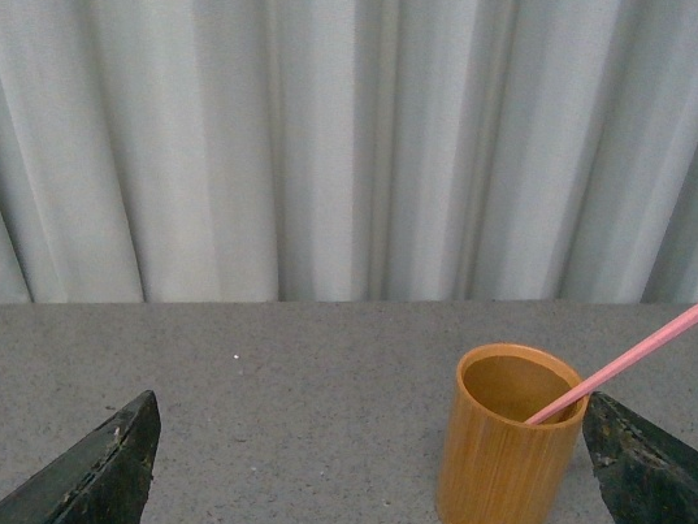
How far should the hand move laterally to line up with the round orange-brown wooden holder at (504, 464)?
Looks like 10.8 centimeters right.

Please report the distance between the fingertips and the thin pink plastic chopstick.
approx 26.8 centimeters

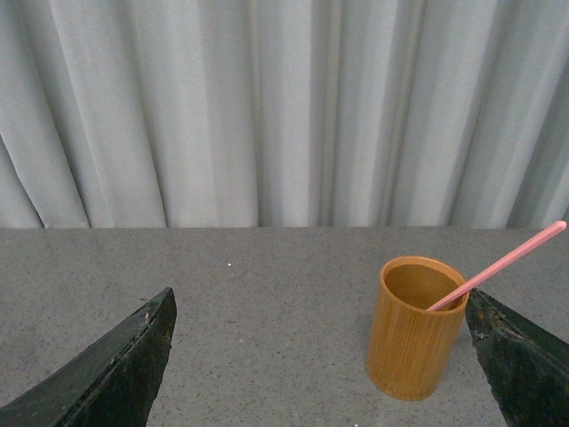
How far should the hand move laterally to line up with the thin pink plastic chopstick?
Looks like 19.1 centimeters right.

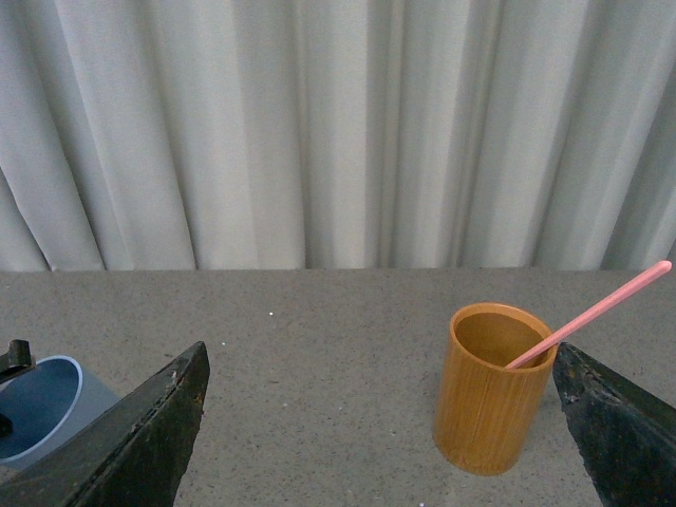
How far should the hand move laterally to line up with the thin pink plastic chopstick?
Looks like 16.7 centimeters right.

